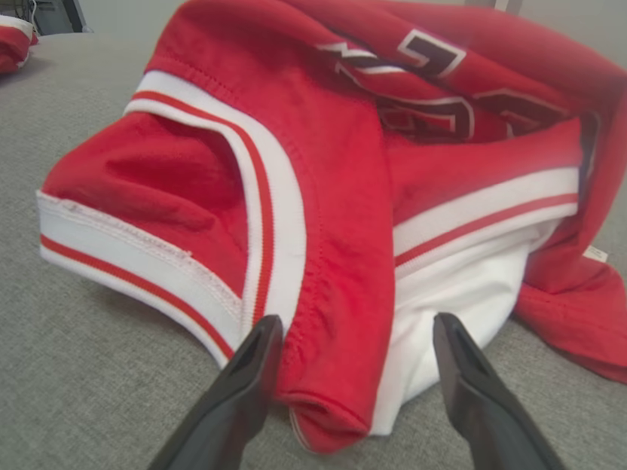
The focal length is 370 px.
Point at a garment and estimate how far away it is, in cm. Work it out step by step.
Location: (350, 172)
Edge pixels: (41, 238), (614, 195)
Apparent size = sqrt((614 - 41)^2 + (238 - 195)^2) = 575 px
Real size ≈ 20.1 cm
Distance from the camera = focal length * real size / apparent size = 370 * 20.1 / 575 = 12.9 cm
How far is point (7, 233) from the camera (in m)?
0.172
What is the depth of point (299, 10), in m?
0.125
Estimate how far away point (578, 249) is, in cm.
14.1
